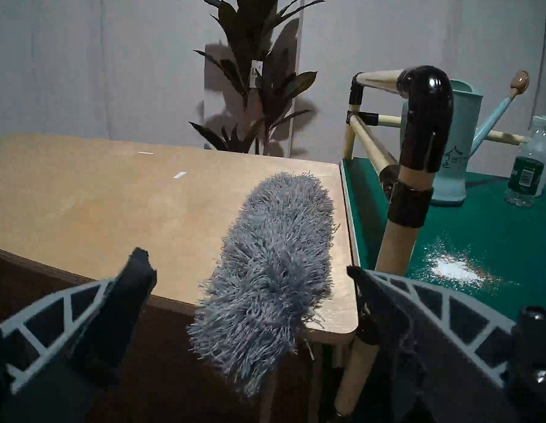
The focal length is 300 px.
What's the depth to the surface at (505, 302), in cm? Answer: It's 29.6 centimeters away.
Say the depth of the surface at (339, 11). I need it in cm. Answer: It's roughly 147.2 centimeters from the lens.
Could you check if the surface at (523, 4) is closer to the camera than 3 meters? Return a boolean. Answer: True
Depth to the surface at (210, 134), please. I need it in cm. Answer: That's 142.2 centimeters.
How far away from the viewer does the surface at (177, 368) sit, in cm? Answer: Around 99.1 centimeters.
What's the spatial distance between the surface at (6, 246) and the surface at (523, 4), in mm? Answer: They're about 2120 millimeters apart.
